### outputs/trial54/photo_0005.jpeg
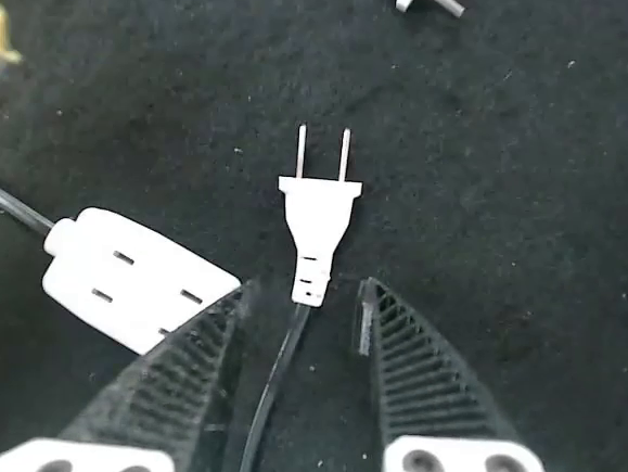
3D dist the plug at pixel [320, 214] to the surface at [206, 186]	4 cm.
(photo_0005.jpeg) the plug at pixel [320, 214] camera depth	15 cm.
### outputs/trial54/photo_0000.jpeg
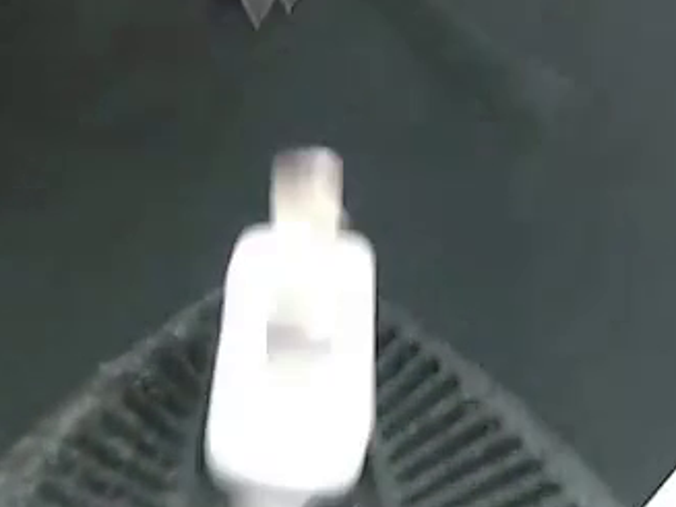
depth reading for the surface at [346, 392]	10 cm.
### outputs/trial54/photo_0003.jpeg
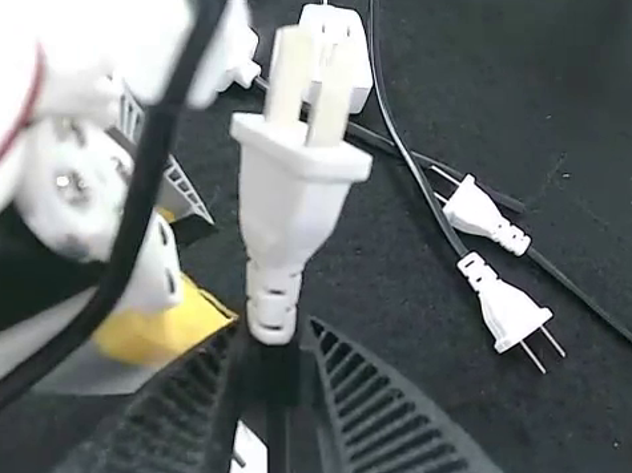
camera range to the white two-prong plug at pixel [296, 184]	9 cm.
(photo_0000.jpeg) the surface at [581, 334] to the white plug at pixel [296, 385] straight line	24 cm.
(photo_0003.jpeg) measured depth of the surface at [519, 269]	25 cm.
